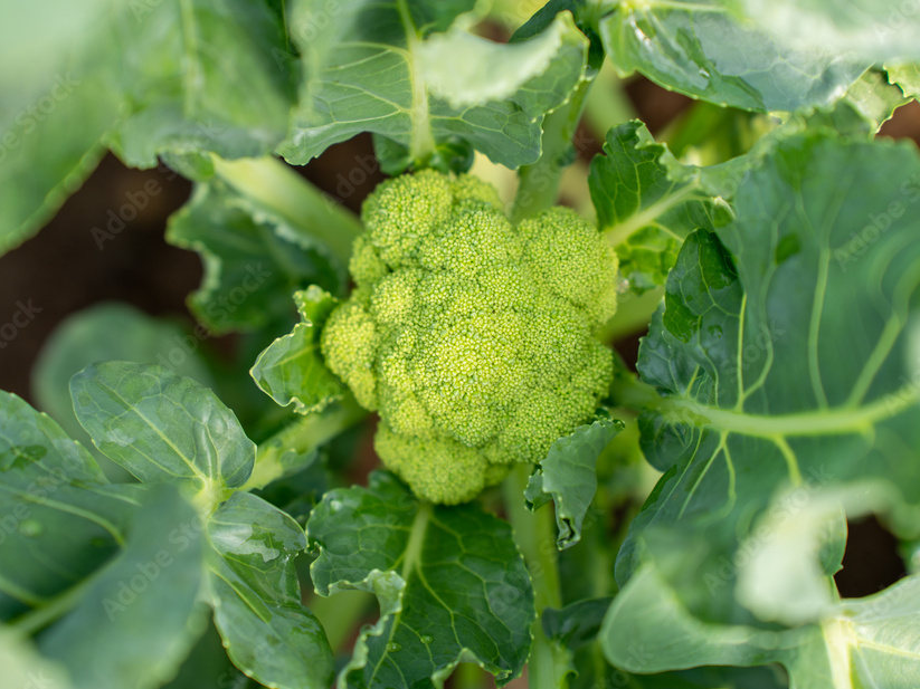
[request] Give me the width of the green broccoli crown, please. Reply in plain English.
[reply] The width across the green broccoli crown works out to 0.105 meters.
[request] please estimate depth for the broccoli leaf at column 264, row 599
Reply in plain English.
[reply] The broccoli leaf at column 264, row 599 has a depth from the camera of 0.346 meters.
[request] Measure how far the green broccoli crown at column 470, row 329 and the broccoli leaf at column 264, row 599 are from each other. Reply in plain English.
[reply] The distance of the green broccoli crown at column 470, row 329 from the broccoli leaf at column 264, row 599 is about 0.122 meters.
